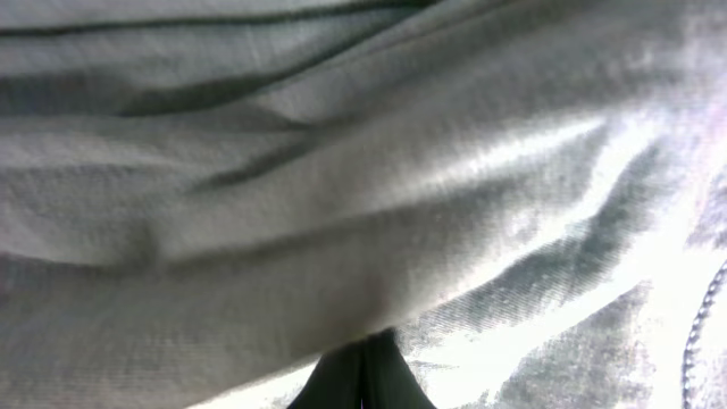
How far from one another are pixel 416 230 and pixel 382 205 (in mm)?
10

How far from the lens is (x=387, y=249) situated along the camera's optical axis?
9.0cm

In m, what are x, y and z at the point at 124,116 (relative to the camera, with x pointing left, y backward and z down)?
(0.054, -0.084, -0.020)

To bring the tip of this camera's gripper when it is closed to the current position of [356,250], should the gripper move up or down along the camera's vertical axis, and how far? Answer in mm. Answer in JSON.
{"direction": "up", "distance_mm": 23}

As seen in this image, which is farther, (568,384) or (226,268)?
(568,384)

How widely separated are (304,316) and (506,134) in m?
0.064

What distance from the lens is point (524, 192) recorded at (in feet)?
0.299

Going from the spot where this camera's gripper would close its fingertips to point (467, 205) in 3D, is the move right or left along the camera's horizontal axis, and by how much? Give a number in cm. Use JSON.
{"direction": "right", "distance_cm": 2.7}

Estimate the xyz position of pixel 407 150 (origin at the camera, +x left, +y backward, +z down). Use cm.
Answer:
(-1.1, -8.6, -1.2)

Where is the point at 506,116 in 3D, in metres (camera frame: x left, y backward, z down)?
(-0.034, -0.085, -0.020)

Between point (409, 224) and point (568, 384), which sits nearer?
point (409, 224)

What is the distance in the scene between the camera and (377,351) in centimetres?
7.4

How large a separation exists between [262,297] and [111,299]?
3.6 centimetres

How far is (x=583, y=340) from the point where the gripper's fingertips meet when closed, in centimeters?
7.1

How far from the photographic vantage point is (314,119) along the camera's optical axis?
3.46 inches

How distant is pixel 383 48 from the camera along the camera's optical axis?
8.6 centimetres

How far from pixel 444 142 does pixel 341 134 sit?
2.4cm

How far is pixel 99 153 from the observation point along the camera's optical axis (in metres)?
0.084

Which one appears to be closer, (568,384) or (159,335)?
(159,335)

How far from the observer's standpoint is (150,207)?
0.088 meters

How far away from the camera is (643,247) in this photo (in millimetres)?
97

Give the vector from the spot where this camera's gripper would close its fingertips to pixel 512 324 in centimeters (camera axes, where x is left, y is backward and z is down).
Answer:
(-4.1, -0.2, -0.3)

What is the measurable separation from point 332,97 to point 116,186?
56 mm

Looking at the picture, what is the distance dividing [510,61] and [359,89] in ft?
0.118

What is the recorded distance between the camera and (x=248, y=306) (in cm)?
8.9
